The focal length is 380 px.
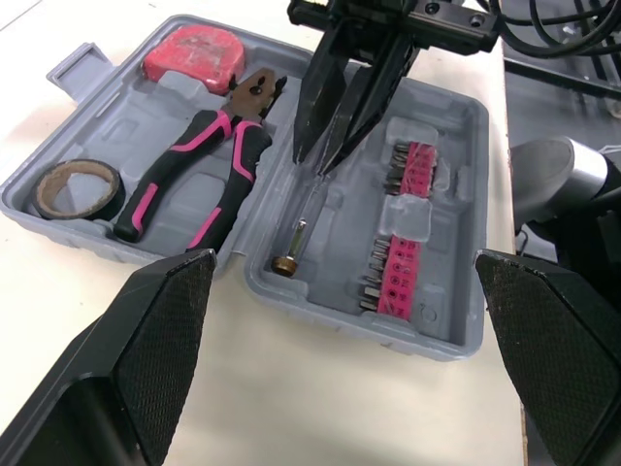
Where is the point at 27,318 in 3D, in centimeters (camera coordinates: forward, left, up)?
(16.6, 12.5, -3.9)

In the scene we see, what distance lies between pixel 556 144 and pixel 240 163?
33.3 cm

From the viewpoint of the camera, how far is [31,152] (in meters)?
0.218

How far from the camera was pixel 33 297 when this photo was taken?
0.171 meters

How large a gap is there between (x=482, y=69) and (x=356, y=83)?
0.227 m

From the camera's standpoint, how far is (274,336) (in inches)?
7.06

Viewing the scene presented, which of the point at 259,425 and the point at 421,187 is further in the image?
the point at 421,187

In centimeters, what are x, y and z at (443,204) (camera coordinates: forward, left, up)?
(23.0, -8.0, 1.6)

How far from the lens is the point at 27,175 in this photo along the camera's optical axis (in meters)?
0.195

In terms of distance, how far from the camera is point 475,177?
0.240 metres

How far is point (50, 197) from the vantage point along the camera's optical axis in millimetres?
196

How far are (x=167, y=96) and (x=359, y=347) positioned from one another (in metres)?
0.197

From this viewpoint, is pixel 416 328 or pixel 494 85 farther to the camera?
pixel 494 85

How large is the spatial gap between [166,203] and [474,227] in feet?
0.566

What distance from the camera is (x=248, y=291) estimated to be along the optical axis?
0.178 metres

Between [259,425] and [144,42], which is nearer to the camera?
[259,425]

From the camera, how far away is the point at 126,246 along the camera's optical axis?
0.589 feet
